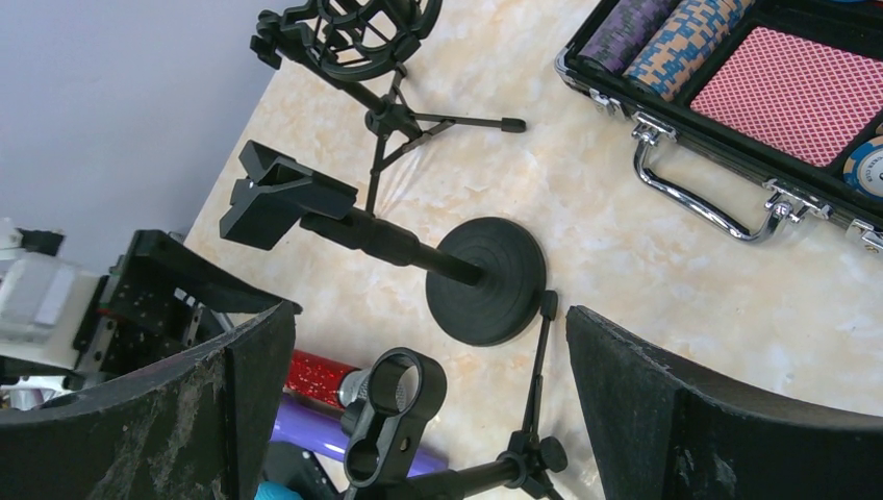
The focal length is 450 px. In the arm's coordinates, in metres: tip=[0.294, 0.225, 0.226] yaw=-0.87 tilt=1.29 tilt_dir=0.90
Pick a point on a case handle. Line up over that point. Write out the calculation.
Case handle: pixel (651, 129)
Where the gripper would land: (602, 372)
Gap right in the picture ≈ 0.062 m
Gap up in the picture ≈ 0.153 m
Picture right, in the arm's axes = (cos(yaw), sin(yaw)) = (cos(-0.87), sin(-0.87)) = (0.645, -0.764)
Picture up, in the arm's axes = (-sin(yaw), cos(yaw)) = (0.764, 0.645)
Move = gap right × picture right + gap up × picture up = 0.062 × (0.645, -0.764) + 0.153 × (0.764, 0.645) = (0.157, 0.051) m
Target = tip + move = (0.294, 0.225) + (0.157, 0.051) = (0.451, 0.276) m
Length of the move = √(0.157² + 0.051²) = 0.165 m
Lined up to begin with (within 0.02 m)? 0.165 ≥ 0.02, so no
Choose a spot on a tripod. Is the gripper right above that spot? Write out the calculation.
Tripod: pixel (286, 35)
Where the gripper would land: (602, 372)
Gap right in the picture ≈ -0.138 m
Gap up in the picture ≈ 0.217 m
Picture right, in the arm's axes = (cos(yaw), sin(yaw)) = (cos(-0.87), sin(-0.87)) = (0.645, -0.764)
Picture up, in the arm's axes = (-sin(yaw), cos(yaw)) = (0.764, 0.645)
Move = gap right × picture right + gap up × picture up = -0.138 × (0.645, -0.764) + 0.217 × (0.764, 0.645) = (0.077, 0.245) m
Target = tip + move = (0.294, 0.225) + (0.077, 0.245) = (0.371, 0.470) m
Length of the move = √(0.077² + 0.245²) = 0.257 m
Lined up (within 0.02 m)? 0.257 ≥ 0.02, so no
